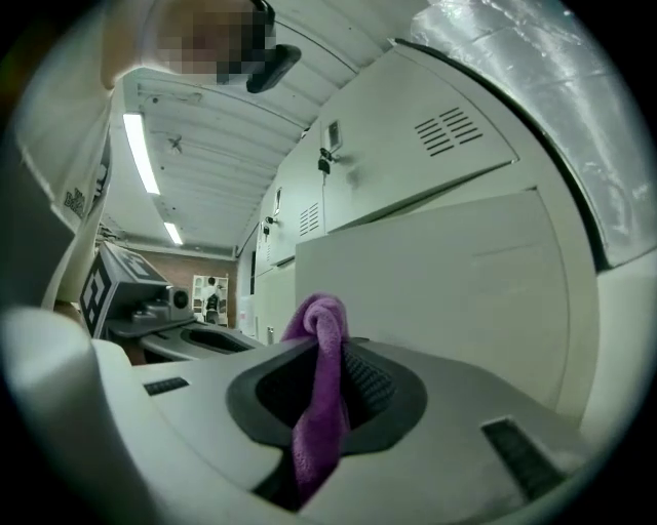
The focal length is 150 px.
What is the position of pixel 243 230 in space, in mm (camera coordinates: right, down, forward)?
(-1957, -703, 3289)

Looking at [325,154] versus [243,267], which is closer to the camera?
[325,154]

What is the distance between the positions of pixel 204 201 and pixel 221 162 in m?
1.01

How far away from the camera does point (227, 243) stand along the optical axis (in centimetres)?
395.5

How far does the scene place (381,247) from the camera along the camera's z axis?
130mm

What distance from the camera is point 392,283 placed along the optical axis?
0.12m

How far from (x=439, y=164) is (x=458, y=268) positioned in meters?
0.11

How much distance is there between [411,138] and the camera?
0.494 ft

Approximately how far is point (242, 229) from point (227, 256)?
148.6 centimetres

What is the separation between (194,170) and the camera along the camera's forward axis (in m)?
1.48

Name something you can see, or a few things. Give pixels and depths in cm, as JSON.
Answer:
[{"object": "door panel", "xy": [452, 298], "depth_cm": 9.5}]

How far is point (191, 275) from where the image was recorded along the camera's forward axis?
3.55 m

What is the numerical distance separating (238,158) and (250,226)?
1.62m

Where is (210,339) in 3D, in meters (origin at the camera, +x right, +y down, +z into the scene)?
(-0.111, 0.075, 0.117)

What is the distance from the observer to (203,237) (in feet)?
11.00

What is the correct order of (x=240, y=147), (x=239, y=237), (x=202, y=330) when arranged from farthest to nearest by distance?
(x=239, y=237)
(x=240, y=147)
(x=202, y=330)

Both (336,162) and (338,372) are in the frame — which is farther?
(336,162)

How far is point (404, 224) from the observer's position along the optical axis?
122 mm
